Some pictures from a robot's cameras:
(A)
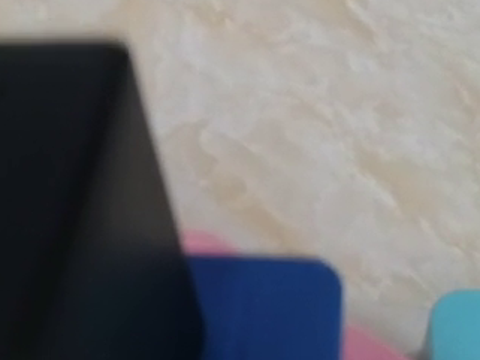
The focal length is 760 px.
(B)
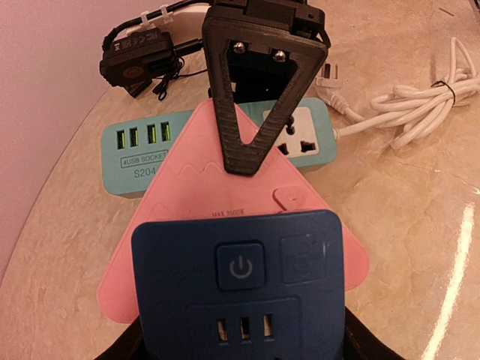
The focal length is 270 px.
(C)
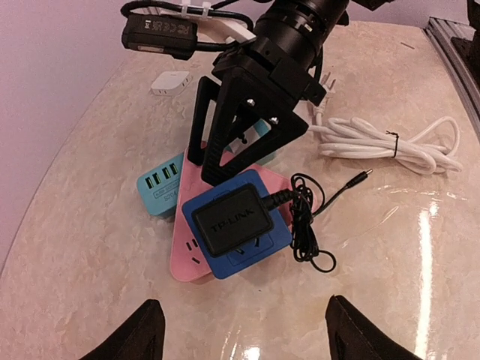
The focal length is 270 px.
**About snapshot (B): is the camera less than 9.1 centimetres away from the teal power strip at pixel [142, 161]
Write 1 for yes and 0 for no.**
0

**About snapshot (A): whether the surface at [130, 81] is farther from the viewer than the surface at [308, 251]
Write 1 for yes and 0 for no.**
0

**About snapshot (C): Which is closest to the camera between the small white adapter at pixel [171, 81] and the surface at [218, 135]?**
the surface at [218, 135]

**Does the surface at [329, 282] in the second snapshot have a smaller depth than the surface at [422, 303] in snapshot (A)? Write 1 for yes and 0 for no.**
1

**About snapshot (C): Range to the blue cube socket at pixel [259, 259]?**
17.0 centimetres

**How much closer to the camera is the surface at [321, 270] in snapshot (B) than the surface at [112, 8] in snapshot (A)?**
21.0 centimetres

